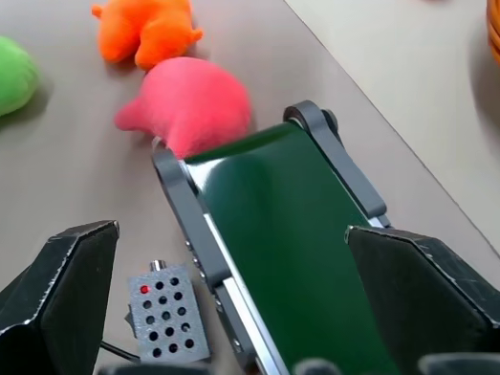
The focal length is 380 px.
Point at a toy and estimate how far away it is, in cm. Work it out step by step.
Location: (146, 20)
Edges: (98, 42), (189, 7)
Size in the image = √((189 − 98)² + (42 − 7)²) = 97 px
Physical size ≈ 9.3 cm
Distance = focal length × physical size / size in the image = 380 × 9.3 / 97 = 36.4 cm
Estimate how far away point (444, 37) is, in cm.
37.7
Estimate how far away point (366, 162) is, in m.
0.309
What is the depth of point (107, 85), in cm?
35.2
